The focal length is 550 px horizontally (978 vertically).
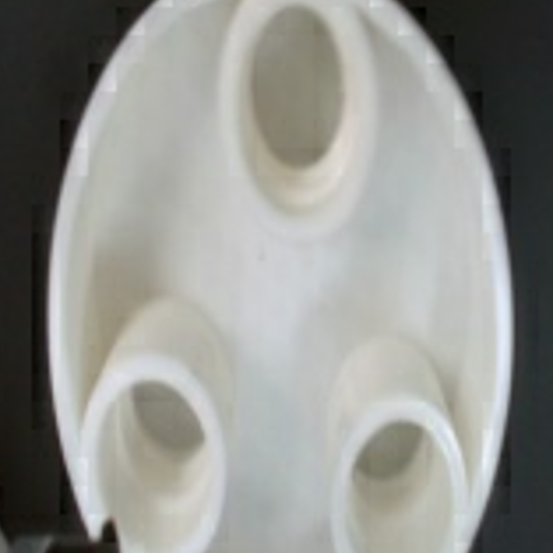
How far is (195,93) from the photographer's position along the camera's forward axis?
129 millimetres

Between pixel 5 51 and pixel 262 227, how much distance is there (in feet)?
0.220

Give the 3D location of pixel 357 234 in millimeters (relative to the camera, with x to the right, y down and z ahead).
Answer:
(20, -6, 136)

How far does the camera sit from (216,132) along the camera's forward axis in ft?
0.431

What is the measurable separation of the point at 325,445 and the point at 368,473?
0.016 meters

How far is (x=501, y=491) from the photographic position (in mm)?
159

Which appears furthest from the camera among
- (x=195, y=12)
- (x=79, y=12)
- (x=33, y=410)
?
(x=33, y=410)

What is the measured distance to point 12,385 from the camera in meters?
0.158

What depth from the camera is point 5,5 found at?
140 millimetres

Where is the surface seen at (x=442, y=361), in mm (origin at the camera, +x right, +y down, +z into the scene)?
(43, 12, 141)

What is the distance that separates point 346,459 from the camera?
0.126 meters

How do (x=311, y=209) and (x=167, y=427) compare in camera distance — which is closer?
(x=311, y=209)

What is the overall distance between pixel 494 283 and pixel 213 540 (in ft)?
0.277

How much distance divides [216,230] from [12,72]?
55 mm

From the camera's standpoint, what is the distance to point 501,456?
15.7cm

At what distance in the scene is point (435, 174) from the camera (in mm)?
131

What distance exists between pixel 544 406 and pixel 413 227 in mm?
54

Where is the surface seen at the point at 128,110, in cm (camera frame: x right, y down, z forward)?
(-3.3, -2.1, 12.8)

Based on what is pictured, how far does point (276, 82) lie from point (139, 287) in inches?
1.71

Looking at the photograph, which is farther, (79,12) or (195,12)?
(79,12)

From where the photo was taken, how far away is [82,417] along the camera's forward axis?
0.129 meters

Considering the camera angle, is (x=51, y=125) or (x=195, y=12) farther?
(x=51, y=125)

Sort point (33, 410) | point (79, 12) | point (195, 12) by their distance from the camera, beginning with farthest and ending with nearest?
point (33, 410) → point (79, 12) → point (195, 12)
